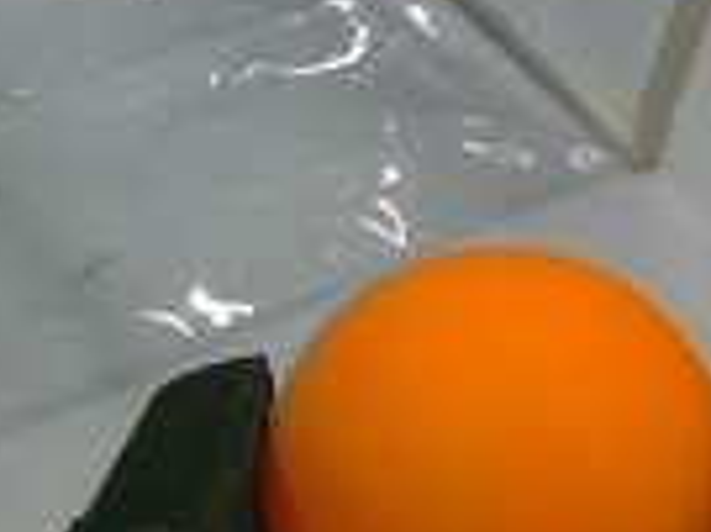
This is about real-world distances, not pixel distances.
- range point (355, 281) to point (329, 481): 223 millimetres.
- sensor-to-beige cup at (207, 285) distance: Not in view.
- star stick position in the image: Not in this picture.
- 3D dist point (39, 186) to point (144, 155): 30 millimetres.
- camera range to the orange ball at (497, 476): 70 millimetres.
